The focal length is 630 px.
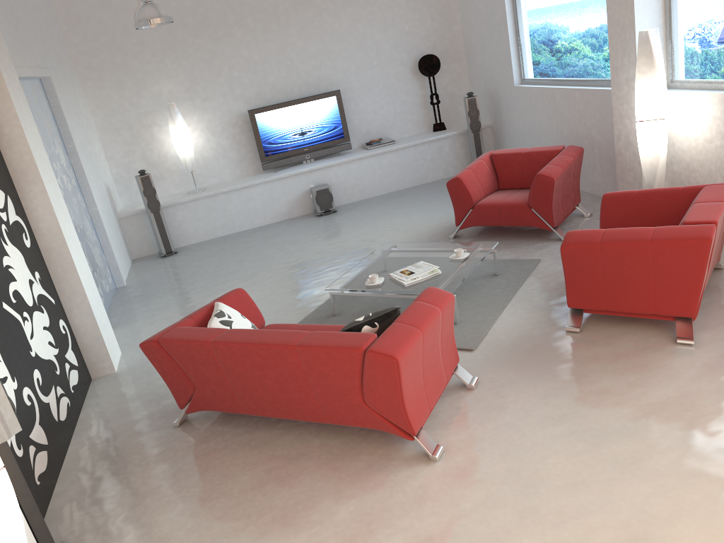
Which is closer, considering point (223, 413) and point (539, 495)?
point (539, 495)

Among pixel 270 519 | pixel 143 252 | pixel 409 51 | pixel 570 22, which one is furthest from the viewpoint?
pixel 409 51

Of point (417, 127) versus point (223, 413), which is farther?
point (417, 127)

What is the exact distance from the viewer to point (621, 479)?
299 cm

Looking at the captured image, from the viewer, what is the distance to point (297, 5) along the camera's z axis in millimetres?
8805

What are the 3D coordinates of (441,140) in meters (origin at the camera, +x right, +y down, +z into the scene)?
(1.18, -1.94, 9.27)

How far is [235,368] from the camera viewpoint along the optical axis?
145 inches

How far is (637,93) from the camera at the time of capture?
17.5 ft

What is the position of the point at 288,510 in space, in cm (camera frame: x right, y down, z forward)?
(-38, 124, 326)

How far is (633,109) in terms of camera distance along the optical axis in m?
5.86

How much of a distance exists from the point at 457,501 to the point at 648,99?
3.93m

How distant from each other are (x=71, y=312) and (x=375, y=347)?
10.0 feet

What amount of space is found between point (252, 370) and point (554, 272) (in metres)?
2.96

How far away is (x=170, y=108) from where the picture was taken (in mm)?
8460

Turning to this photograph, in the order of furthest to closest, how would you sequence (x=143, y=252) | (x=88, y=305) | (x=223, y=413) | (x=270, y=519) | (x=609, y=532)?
(x=143, y=252) > (x=88, y=305) > (x=223, y=413) > (x=270, y=519) > (x=609, y=532)

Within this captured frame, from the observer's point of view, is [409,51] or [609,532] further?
[409,51]

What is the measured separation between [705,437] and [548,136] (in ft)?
17.7

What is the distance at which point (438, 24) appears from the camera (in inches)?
369

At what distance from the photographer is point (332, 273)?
21.3ft

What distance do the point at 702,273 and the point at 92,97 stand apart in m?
7.78

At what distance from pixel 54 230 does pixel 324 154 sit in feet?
16.4

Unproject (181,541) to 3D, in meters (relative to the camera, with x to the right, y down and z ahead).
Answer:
(-0.92, 1.38, 3.20)

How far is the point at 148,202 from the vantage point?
8166 millimetres
